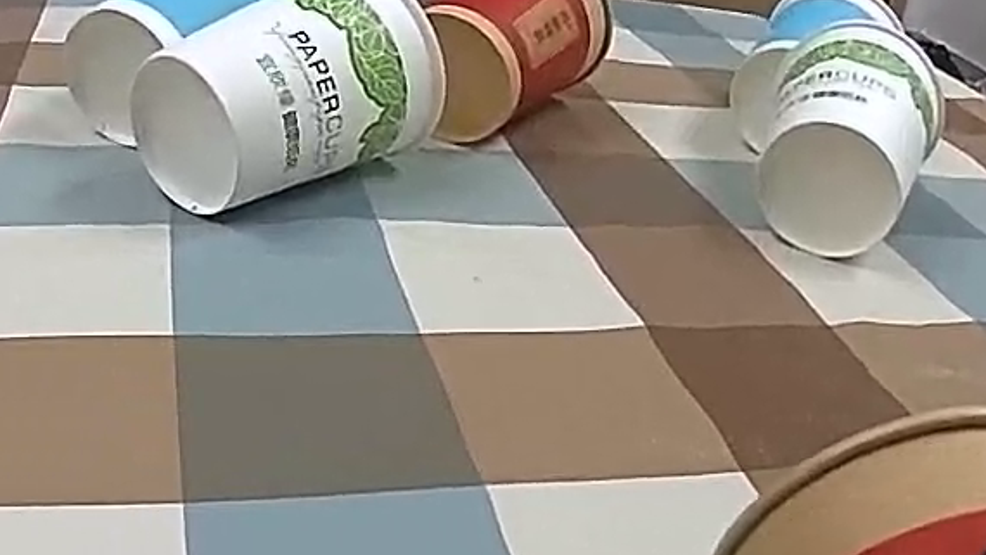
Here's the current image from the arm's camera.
Prompt: To bring the red paper cup at pixel (525, 23) horizontally closer to the green-print white cup at pixel (324, 78), is moving it rightward in the image the wrong way? Return JSON.
Response: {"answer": "yes"}

Prompt: Counting items across the picture from one side, which side, left or right, should you count from for the red paper cup at pixel (525, 23) to be counted after the green-print white cup at pixel (324, 78)? Return JSON.
Response: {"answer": "left"}

